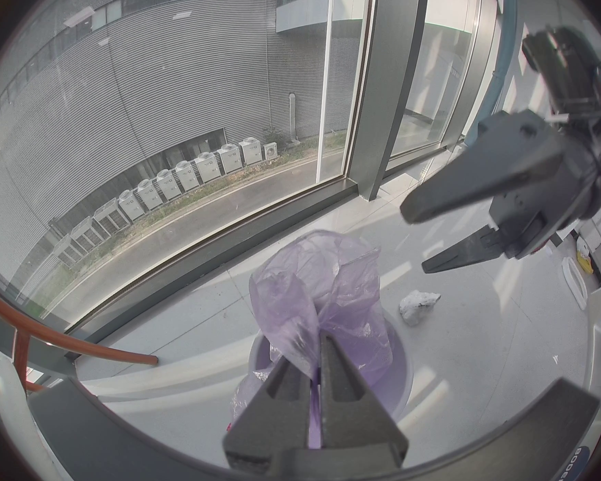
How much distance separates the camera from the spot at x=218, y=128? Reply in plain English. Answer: The distance between the lens and the spot at x=218, y=128 is 36.1 centimetres.
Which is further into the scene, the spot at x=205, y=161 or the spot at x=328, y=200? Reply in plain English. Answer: Measured from the camera, the farther of the spot at x=205, y=161 and the spot at x=328, y=200 is the spot at x=328, y=200.
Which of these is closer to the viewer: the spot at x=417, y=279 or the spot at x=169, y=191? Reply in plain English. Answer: Of the two, the spot at x=417, y=279 and the spot at x=169, y=191, the one nearest the camera is the spot at x=169, y=191.
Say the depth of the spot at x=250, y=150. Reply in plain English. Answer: The distance from the camera to the spot at x=250, y=150 comes out to 45.1 centimetres.
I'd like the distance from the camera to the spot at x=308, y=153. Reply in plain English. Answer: The spot at x=308, y=153 is at a depth of 57.5 centimetres.
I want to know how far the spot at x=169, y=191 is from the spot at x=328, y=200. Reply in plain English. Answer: The direct distance between the spot at x=169, y=191 and the spot at x=328, y=200 works out to 54.9 centimetres.
